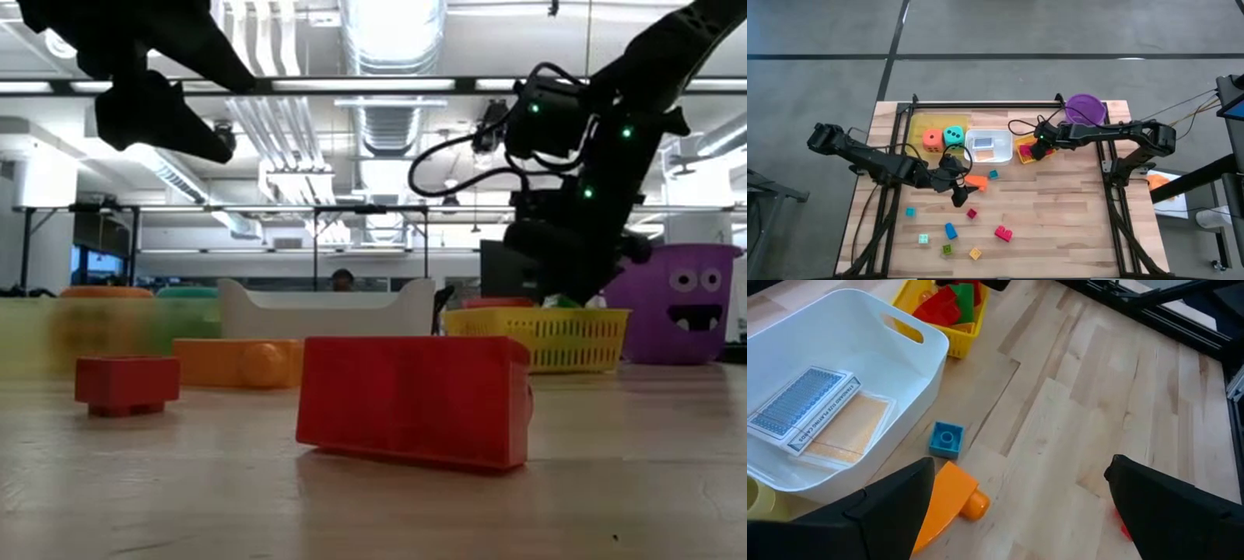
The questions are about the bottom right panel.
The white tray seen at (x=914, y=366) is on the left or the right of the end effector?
left
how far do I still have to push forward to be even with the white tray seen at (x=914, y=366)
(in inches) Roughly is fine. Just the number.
9
